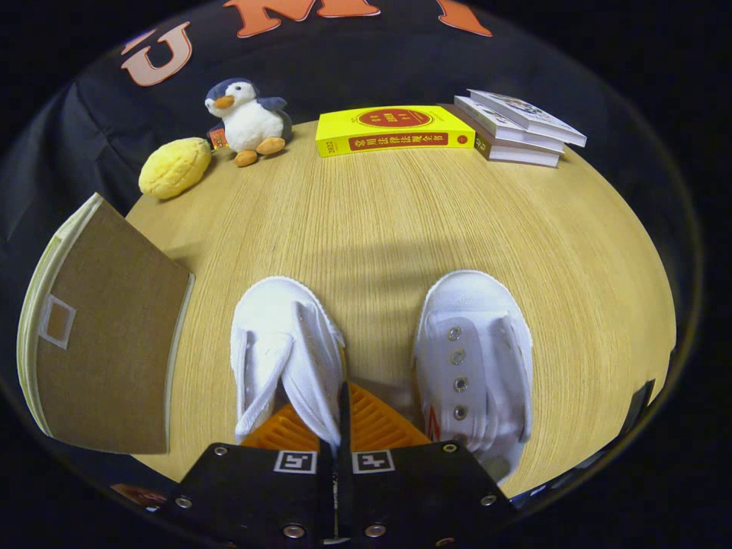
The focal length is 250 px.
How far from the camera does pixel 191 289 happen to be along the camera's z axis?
242mm

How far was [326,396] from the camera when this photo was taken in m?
0.103

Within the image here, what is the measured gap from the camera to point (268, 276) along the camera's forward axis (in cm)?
24.1

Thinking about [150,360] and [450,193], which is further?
[450,193]

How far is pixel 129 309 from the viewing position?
0.489 feet

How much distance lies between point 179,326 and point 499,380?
0.977 ft

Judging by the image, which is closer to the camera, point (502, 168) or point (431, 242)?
point (431, 242)

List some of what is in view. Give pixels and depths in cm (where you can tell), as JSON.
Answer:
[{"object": "toy penguin", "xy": [246, 120], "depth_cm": 32.6}, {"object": "desk", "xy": [387, 221], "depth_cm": 26.6}, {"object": "yellow book", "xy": [393, 130], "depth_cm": 32.6}, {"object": "yellow plush", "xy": [174, 168], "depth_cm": 32.5}, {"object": "storage box", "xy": [101, 343]}]

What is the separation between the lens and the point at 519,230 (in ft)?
0.799

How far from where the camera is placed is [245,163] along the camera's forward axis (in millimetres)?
380

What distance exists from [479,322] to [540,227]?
19.5cm

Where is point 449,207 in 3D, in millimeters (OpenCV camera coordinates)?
(98, -89, 270)

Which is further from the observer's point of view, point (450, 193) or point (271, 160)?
point (271, 160)

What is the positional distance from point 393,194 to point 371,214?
4.7 centimetres

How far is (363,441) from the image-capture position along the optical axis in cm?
8.0

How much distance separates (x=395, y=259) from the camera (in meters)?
0.237

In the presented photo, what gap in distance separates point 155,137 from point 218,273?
892mm

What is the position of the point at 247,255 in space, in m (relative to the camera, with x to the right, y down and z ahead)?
(-0.133, -0.026, 0.261)
